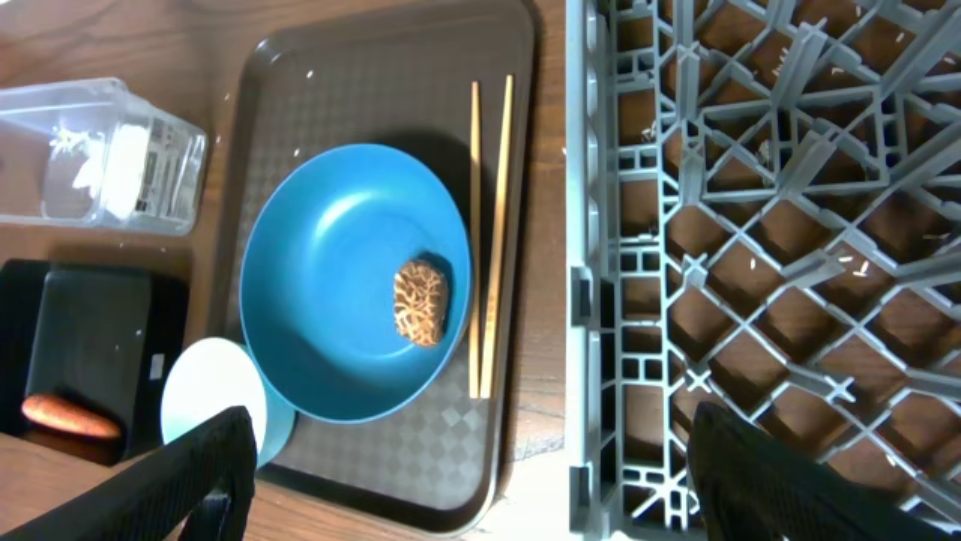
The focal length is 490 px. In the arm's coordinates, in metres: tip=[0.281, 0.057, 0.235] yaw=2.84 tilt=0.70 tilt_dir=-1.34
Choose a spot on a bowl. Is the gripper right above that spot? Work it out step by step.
Bowl: pixel (358, 215)
Going straight down, the gripper lands at: (620, 378)
Error right in the image ≈ -0.210 m
Error up in the image ≈ 0.127 m
Image right, in the arm's axes = (cos(yaw), sin(yaw)) = (cos(2.84), sin(2.84)) = (-0.955, 0.297)
Image up, in the arm's axes = (-sin(yaw), cos(yaw)) = (-0.297, -0.955)
Move = error right × image right + error up × image up = -0.210 × (-0.955, 0.297) + 0.127 × (-0.297, -0.955) = (0.163, -0.184) m
Goal = tip + move = (0.281, 0.057) + (0.163, -0.184) = (0.444, -0.127) m
Length of the move = √(0.163² + (-0.184)²) = 0.246 m
Lined up (within 0.02 m)? 0.246 ≥ 0.02, so no
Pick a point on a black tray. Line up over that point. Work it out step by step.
Black tray: pixel (358, 80)
Going straight down, the gripper lands at: (620, 378)
Error right in the image ≈ -0.218 m
Error up in the image ≈ 0.253 m
Image right, in the arm's axes = (cos(yaw), sin(yaw)) = (cos(2.84), sin(2.84)) = (-0.955, 0.297)
Image up, in the arm's axes = (-sin(yaw), cos(yaw)) = (-0.297, -0.955)
Move = error right × image right + error up × image up = -0.218 × (-0.955, 0.297) + 0.253 × (-0.297, -0.955) = (0.133, -0.306) m
Goal = tip + move = (0.281, 0.057) + (0.133, -0.306) = (0.414, -0.249) m
Length of the move = √(0.133² + (-0.306)²) = 0.334 m
Lined up to begin with (within 0.02 m)? 0.334 ≥ 0.02, so no
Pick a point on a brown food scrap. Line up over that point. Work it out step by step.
Brown food scrap: pixel (418, 280)
Going straight down, the gripper lands at: (620, 378)
Error right in the image ≈ -0.140 m
Error up in the image ≈ 0.066 m
Image right, in the arm's axes = (cos(yaw), sin(yaw)) = (cos(2.84), sin(2.84)) = (-0.955, 0.297)
Image up, in the arm's axes = (-sin(yaw), cos(yaw)) = (-0.297, -0.955)
Move = error right × image right + error up × image up = -0.140 × (-0.955, 0.297) + 0.066 × (-0.297, -0.955) = (0.114, -0.105) m
Goal = tip + move = (0.281, 0.057) + (0.114, -0.105) = (0.395, -0.048) m
Length of the move = √(0.114² + (-0.105)²) = 0.155 m
Lined up to begin with (within 0.02 m)? 0.155 ≥ 0.02, so no
